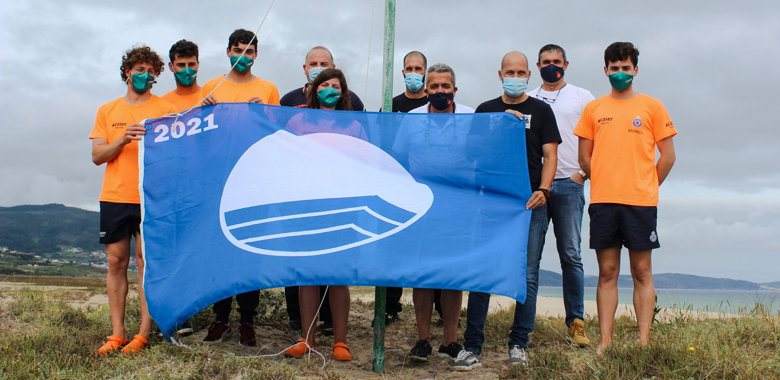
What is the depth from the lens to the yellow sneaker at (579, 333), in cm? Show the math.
Opposite edges: (578, 318), (579, 346)
Real span parallel to the image plane ~ 27.0 cm
Span in pixels = sqrt((579 - 578)**2 + (346 - 318)**2) = 28 px
Focal length ~ 560 px
Depth = focal length * real span / span in pixels = 560 * 27.0 / 28 = 540.0 cm
